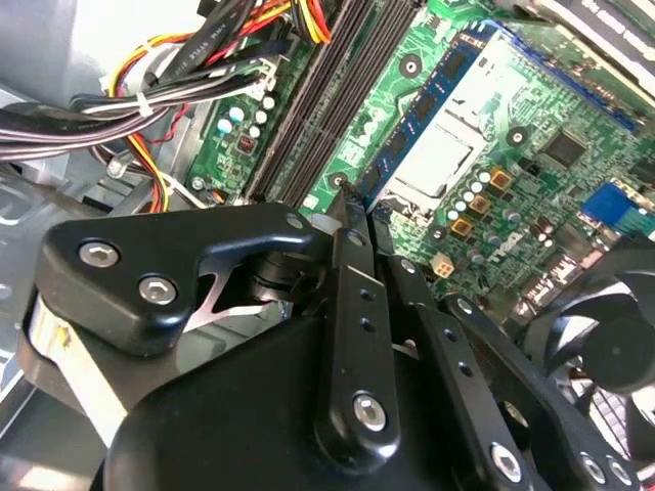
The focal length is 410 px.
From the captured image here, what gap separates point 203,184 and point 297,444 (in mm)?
208

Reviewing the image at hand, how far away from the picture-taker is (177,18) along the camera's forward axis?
21.5 cm

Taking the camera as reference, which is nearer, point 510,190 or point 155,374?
point 155,374

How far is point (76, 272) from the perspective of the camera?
0.218 feet

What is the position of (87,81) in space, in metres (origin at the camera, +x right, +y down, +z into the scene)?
(-0.139, -0.095, 0.234)

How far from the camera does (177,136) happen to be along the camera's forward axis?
23.8 centimetres

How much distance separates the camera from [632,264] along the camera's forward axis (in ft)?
0.652

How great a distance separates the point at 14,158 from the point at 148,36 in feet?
0.350

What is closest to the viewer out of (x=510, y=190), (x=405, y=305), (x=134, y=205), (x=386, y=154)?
(x=405, y=305)

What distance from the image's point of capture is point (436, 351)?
0.280 ft

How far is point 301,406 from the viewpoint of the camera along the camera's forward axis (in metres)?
0.067

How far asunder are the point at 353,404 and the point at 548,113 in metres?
0.222

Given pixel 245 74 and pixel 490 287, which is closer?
pixel 245 74

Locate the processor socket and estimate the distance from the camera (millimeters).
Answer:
[440, 153], 230 millimeters

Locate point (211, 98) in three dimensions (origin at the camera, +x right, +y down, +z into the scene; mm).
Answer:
(-48, -60, 169)

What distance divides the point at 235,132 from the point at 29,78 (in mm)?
125

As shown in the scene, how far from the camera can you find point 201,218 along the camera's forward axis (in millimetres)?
95

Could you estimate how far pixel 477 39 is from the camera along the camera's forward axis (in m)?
0.145

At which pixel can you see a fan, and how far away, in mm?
[614, 307], 201 mm
